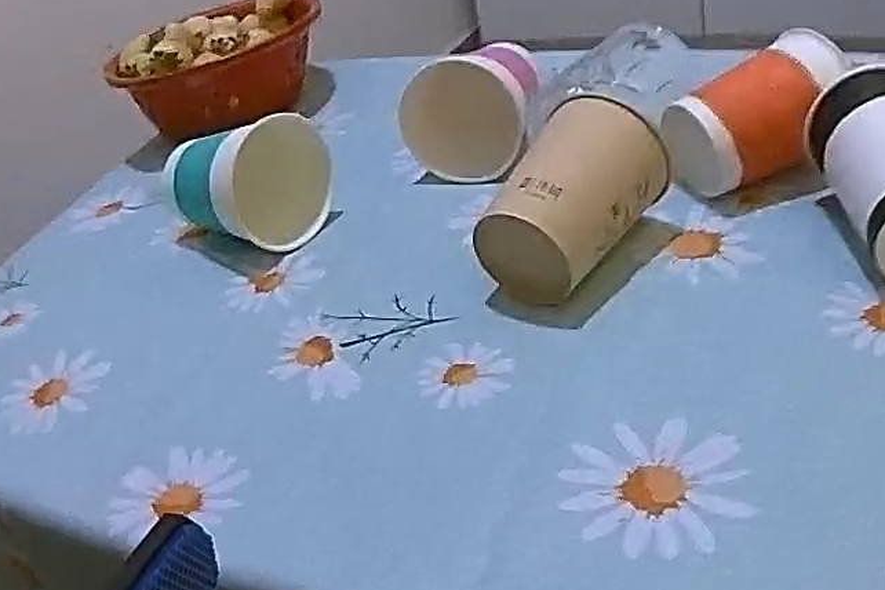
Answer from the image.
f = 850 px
Question: If paper is unrolled rightward across the image from beyond both, which of the tan cup at (593, 168) or the teal-sleeved paper cup at (255, 181) vanishes under it first? Return JSON.
Answer: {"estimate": "the teal-sleeved paper cup"}

Question: Is the list [the teal-sleeved paper cup at (255, 181), the tan cup at (593, 168)] already sorted by image x from largest to smallest, with x growing rightward? Return JSON.
Answer: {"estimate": "no"}

Question: Drag the red bowl at (225, 94) horizontally toward the nearest side edge of the frame. Which of its sides is at the front, left or right? Return JSON.
Answer: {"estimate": "left"}

Question: Is the red bowl at (225, 94) more or less of a hazard to an arm working on the left side of the view than to one on the right? Return JSON.
Answer: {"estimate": "more"}

